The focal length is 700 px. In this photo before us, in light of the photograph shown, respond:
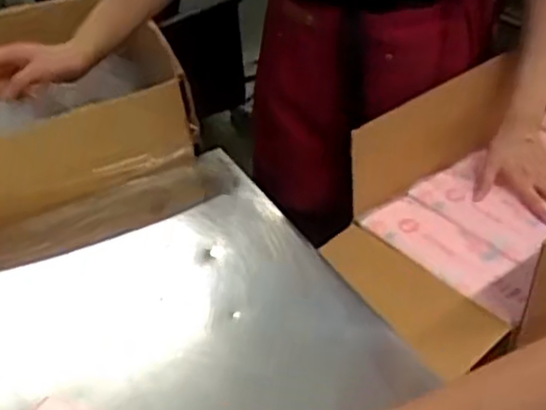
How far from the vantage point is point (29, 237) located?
96.7 centimetres

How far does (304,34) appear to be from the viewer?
0.905 metres

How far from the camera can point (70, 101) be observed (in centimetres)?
129.2

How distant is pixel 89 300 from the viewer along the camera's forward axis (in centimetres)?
85.5

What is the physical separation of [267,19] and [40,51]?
0.288m

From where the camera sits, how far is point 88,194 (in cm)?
95.9

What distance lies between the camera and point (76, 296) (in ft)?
2.810

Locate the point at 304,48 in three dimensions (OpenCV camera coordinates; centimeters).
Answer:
(4.2, -20.1, 92.6)

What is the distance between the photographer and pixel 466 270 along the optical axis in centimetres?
82.6

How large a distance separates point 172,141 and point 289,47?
0.200m

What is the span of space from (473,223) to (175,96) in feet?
1.390

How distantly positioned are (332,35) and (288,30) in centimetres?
5.7

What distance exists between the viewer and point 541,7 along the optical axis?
0.964 meters

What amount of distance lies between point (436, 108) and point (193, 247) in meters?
0.373

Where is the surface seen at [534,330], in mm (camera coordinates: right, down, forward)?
(286, 138, 741)

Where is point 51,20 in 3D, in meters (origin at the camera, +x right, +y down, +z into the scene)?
(-0.373, -0.308, 1.223)

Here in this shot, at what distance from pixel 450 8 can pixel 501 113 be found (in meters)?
0.196

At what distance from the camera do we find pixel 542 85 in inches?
41.11
